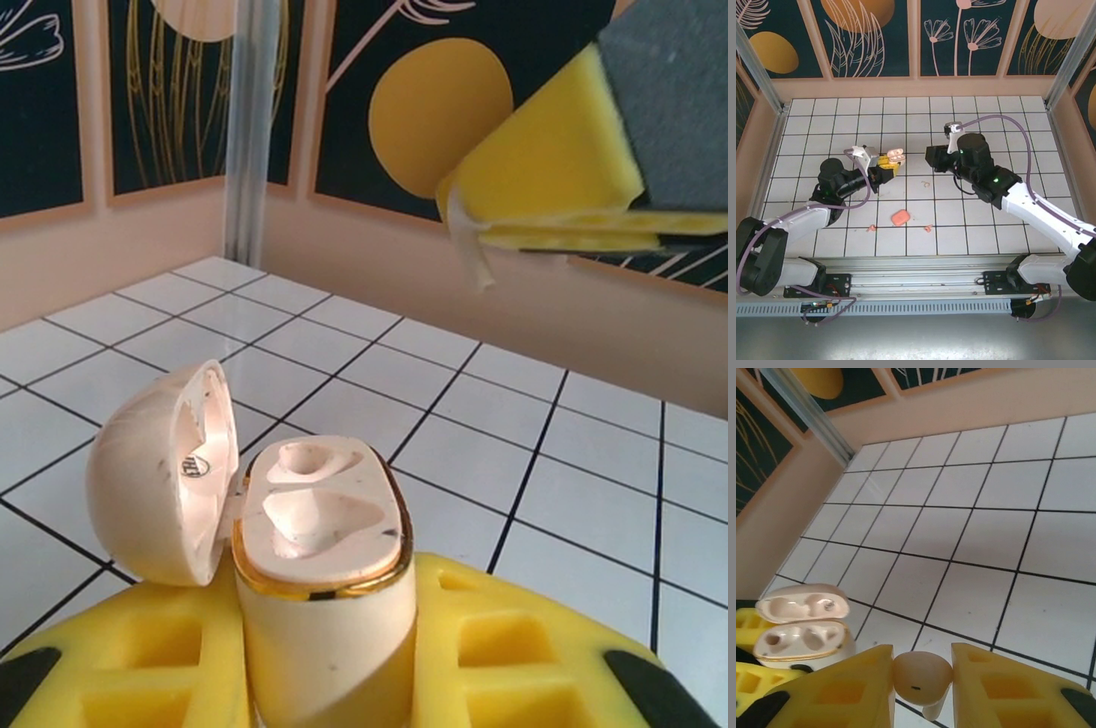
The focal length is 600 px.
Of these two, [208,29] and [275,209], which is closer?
[208,29]

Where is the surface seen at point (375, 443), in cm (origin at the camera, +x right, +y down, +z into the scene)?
(0.9, 6.7, 50.6)

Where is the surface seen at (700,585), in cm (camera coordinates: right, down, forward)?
(22.7, 15.0, 42.4)

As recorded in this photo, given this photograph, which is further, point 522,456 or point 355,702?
point 522,456

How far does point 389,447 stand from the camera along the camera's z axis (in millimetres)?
507

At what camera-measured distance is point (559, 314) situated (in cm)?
74.1

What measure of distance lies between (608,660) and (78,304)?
685 mm

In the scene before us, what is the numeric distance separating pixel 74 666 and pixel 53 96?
616 millimetres

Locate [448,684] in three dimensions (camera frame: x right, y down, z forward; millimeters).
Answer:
(8, 31, 59)

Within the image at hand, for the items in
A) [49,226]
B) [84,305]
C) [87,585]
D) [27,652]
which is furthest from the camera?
[84,305]

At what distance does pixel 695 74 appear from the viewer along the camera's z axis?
0.128 meters

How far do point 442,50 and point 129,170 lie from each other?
1.249 feet

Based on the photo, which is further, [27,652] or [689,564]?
[689,564]

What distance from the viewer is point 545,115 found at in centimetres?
13.3

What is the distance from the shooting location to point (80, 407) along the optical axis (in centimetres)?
48.0

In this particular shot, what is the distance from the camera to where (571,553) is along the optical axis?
1.406 feet

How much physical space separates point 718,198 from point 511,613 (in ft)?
0.335

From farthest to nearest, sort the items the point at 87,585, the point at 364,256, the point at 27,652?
the point at 364,256 → the point at 87,585 → the point at 27,652

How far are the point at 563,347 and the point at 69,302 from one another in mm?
580

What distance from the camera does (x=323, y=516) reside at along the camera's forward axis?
82 millimetres

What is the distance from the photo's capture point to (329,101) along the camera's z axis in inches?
30.12

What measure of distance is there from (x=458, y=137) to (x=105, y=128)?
39.8 centimetres

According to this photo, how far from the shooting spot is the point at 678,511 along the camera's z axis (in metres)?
0.494
